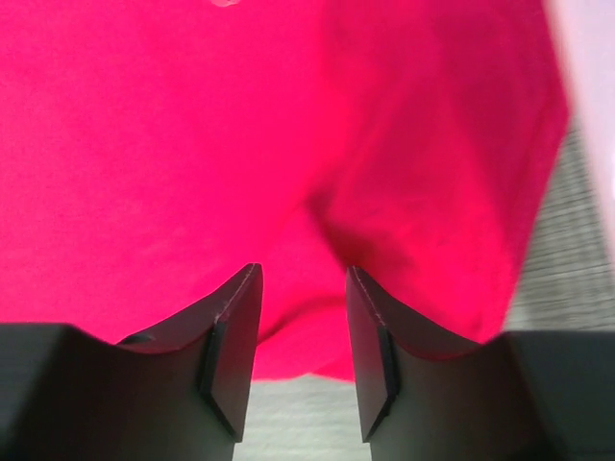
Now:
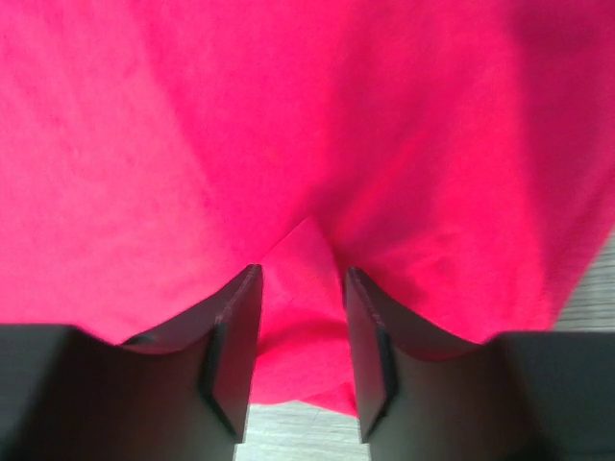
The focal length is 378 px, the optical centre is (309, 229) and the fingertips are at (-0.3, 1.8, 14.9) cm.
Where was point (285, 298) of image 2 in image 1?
[289, 280]
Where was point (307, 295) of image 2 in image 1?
[308, 274]
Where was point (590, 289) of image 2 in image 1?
[543, 240]
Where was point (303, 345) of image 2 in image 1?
[307, 322]
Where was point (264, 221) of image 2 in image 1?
[269, 211]
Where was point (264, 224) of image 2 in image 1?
[269, 213]
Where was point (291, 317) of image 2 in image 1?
[295, 297]
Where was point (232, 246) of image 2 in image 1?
[244, 236]
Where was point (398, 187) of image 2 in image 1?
[372, 167]
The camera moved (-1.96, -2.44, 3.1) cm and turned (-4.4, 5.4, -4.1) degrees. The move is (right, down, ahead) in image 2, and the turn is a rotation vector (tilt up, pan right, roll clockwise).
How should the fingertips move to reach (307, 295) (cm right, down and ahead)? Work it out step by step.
Match in image 1: (308, 274)
Lens distortion: small
With the camera's turn undone = (308, 274) rotated by (4.4, -5.4, 4.1) degrees = (270, 243)
Shift in y = 243 − 295 = -52 px
Pixels from centre = 243 − 229 = 14 px
Depth = (focal length × move down − pixels from centre × move ahead) ÷ shift = (378 × (-2.44) − 14 × 3.1) ÷ (-52) = (-922.32 − 43.4) ÷ (-52) = -965.72 ÷ (-52) = 18.6 cm
Right of the camera = (x − centre x) × depth ÷ focal length = (307 − 309) × 18.6 ÷ 378 = -0.1 cm
Down from the camera = (y − centre y) × depth ÷ focal length = (295 − 229) × 18.6 ÷ 378 = 3.2 cm
From the fingertips = (right, down, depth) − fingertips = (-0.1, 3.2, 18.6) − (-0.3, 1.8, 14.9) = (0.2, 1.4, 3.7) cm
Between the fingers? no
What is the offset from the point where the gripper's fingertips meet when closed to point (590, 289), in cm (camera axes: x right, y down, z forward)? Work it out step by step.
Match in image 1: (543, 240)
Lens distortion: small
With the camera's turn undone = (543, 240) rotated by (4.4, -5.4, 4.1) degrees = (496, 226)
Shift in x = 496 − 590 = -94 px
Pixels from centre = 496 − 309 = 187 px
Depth = (focal length × move right − pixels from centre × move ahead) ÷ shift = (378 × (-1.96) − 187 × 3.1) ÷ (-94) = (-740.88 − 579.7) ÷ (-94) = -1320.58 ÷ (-94) = 14.0 cm
Right of the camera ≈ 10.6 cm
Down from the camera ≈ 2.2 cm
From the fingertips = (right, down, depth) − fingertips = (10.6, 2.2, 14.0) − (-0.3, 1.8, 14.9) = (10.9, 0.4, -0.9) cm
Between the fingers? no
